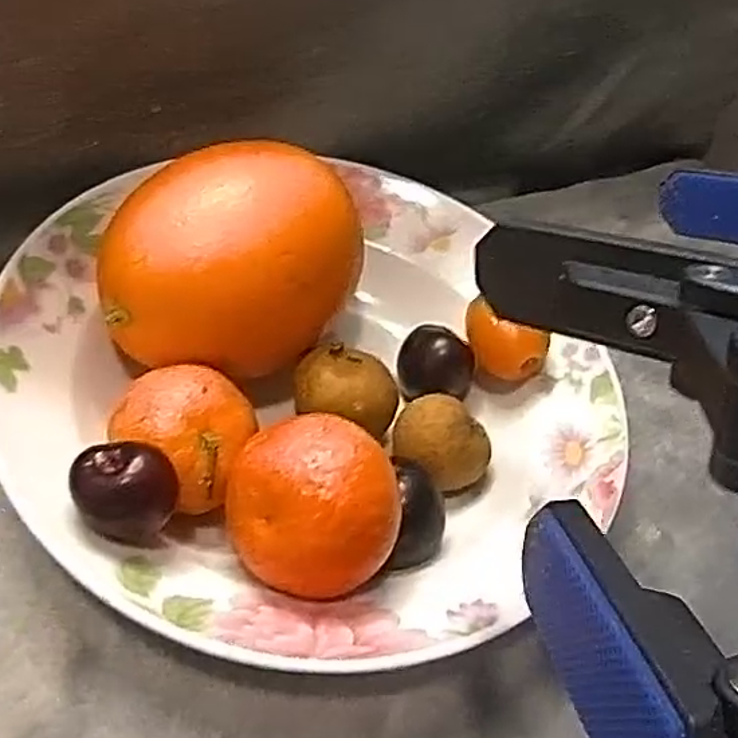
> In which direction, left or right, would the orange @ [224, 263] travel across the frame if it were brought toward the middle?
A: right
B: left
A
> If the orange @ [224, 263] were mistakenly moved to exactly where the small brown fruit @ [434, 432] is, would it shift to the right or left?
A: right
B: left
A
> Rotate the picture so its left edge becomes the top. Is the dark purple round plum-like fruit @ [121, 487] now above or below the small brown fruit @ [434, 432]?
A: above
B: below
A
